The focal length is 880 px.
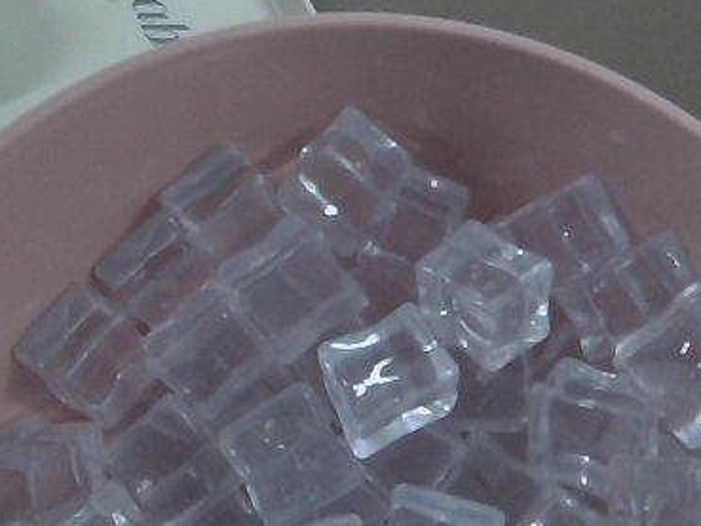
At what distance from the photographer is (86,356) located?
0.199m

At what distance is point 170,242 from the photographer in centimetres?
20.3

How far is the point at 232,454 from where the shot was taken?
186mm

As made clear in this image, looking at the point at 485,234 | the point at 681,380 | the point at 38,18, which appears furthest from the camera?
the point at 38,18

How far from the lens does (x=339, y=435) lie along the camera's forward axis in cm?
18.6

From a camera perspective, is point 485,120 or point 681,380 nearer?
point 681,380

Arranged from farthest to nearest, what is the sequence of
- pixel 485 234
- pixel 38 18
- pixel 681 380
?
pixel 38 18
pixel 485 234
pixel 681 380

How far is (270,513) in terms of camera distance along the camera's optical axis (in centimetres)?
18.1

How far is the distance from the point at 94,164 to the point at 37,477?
0.065 m

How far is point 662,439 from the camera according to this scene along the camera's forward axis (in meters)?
0.176

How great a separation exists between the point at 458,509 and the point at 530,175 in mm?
77

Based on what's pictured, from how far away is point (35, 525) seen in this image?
0.607ft

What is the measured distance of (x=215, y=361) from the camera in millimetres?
192

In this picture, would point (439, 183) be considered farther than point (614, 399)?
Yes

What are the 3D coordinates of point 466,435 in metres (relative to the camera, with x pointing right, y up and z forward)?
(0.025, -0.038, 0.194)

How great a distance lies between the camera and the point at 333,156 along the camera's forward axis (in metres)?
0.202

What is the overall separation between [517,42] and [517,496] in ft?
0.313

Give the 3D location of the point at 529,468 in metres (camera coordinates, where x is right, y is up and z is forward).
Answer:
(0.038, -0.044, 0.190)

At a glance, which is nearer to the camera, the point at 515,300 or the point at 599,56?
the point at 515,300

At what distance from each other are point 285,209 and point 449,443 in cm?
6.3

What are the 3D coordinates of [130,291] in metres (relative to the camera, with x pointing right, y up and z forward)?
(-0.050, -0.006, 0.203)

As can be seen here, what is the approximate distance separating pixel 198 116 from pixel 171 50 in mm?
19

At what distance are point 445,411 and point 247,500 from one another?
0.045 m
